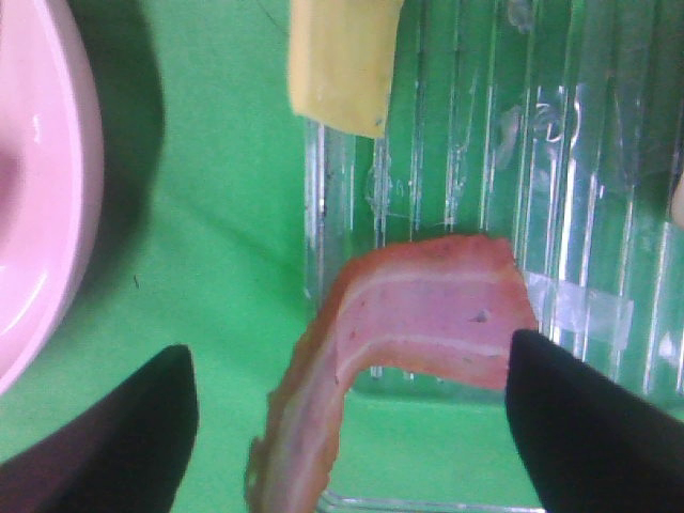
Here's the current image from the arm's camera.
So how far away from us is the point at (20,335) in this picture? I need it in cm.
17.5

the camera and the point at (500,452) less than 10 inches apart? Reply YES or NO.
YES.

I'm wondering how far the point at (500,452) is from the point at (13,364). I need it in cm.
16.0

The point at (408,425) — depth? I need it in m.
0.189

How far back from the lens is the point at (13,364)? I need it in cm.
16.1

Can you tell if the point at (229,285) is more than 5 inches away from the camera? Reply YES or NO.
YES.

